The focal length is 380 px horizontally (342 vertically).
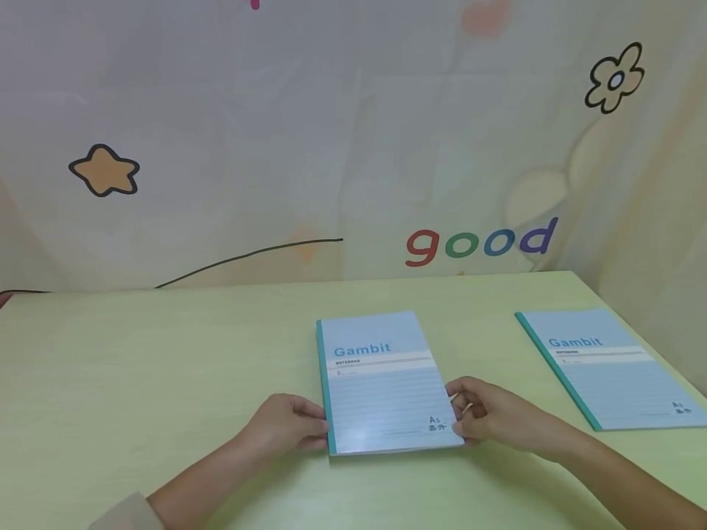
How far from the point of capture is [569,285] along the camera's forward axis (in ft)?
2.298

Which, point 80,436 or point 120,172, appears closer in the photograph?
point 80,436

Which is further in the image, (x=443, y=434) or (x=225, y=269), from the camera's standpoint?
(x=225, y=269)

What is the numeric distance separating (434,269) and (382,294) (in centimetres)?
11.1

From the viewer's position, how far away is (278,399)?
40.4 centimetres

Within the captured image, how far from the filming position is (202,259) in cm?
61.6

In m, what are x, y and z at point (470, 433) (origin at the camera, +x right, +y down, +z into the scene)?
(0.121, 0.197, 0.412)

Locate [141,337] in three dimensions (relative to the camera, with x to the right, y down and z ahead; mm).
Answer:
(-321, 123, 541)

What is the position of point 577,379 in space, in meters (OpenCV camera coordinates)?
(0.293, 0.168, 0.532)

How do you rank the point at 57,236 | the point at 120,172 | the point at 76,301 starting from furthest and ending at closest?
the point at 76,301 → the point at 57,236 → the point at 120,172

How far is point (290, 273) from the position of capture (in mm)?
653

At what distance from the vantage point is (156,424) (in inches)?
17.21

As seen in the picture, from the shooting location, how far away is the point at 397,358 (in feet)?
1.626

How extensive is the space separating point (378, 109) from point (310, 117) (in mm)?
94

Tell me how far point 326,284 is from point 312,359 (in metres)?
0.159

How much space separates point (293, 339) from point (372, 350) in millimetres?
133

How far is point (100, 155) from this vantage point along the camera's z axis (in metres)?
0.469

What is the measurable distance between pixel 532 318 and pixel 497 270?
124 millimetres

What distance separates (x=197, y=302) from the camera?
610 millimetres

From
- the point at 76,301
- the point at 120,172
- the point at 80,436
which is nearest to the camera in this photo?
the point at 80,436

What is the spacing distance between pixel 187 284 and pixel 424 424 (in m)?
0.452

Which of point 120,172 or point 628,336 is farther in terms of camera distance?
point 628,336

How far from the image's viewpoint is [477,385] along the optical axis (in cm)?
42.9
